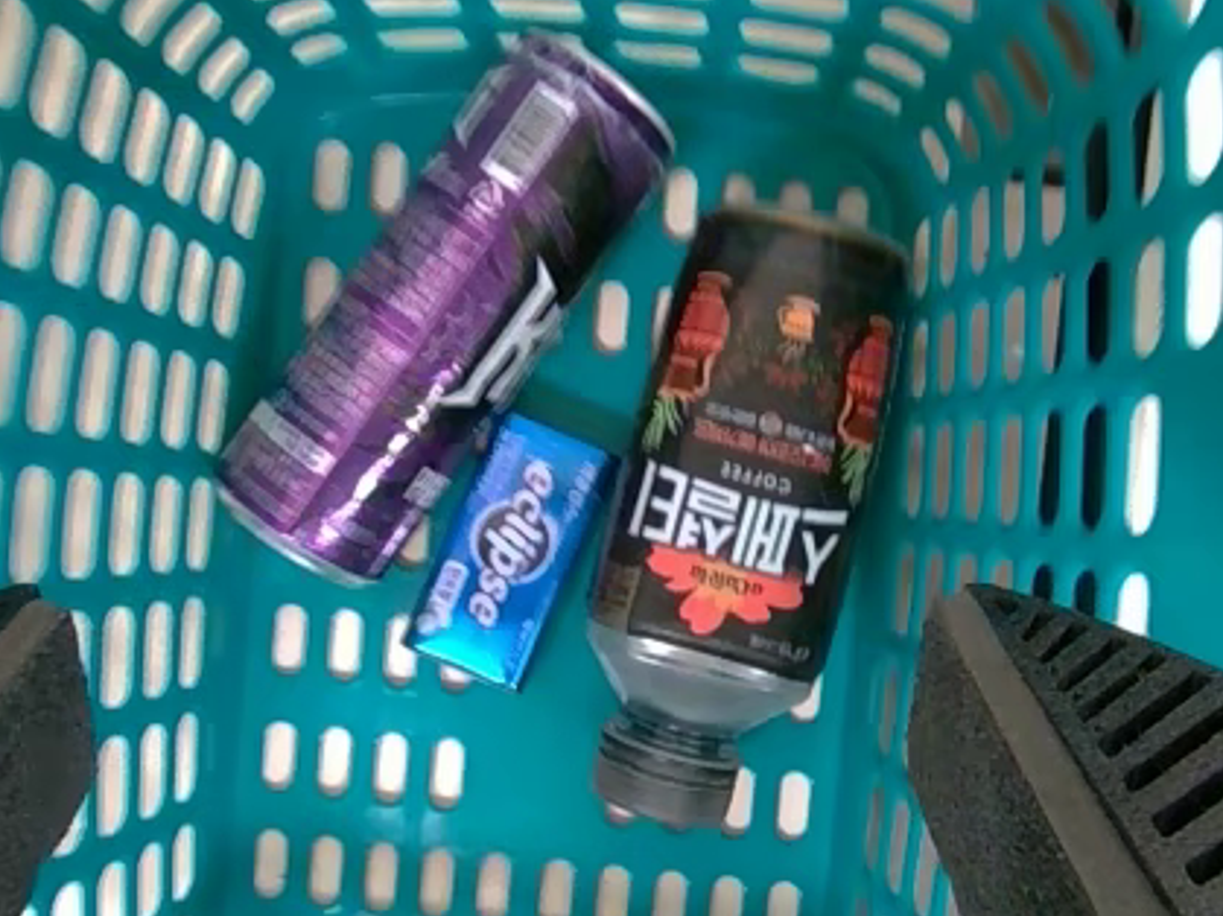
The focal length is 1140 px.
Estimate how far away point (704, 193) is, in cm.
34.8
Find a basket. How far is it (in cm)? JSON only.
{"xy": [33, 121], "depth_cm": 23.4}
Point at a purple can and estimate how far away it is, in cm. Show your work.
Position in the image: (427, 345)
Opposite edges: (281, 549), (613, 73)
Size in the image = √((613 - 281)² + (549 - 73)²) = 580 px
Physical size ≈ 15.0 cm
Distance from the camera = focal length · physical size / size in the image = 1140 · 15.0 / 580 = 29.5 cm
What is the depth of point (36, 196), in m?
0.238
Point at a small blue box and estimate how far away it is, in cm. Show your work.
Position in the image: (532, 506)
Opposite edges: (457, 666), (563, 435)
Size in the image = √((563 - 457)² + (666 - 435)²) = 254 px
Physical size ≈ 7.4 cm
Distance from the camera = focal length · physical size / size in the image = 1140 · 7.4 / 254 = 33.2 cm
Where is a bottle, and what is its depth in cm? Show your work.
Position in the image: (745, 476)
Opposite edges: (663, 821), (808, 216)
Size in the image = √((808 - 663)² + (821 - 216)²) = 622 px
Physical size ≈ 16.1 cm
Distance from the camera = focal length · physical size / size in the image = 1140 · 16.1 / 622 = 29.5 cm
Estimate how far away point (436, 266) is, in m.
0.295
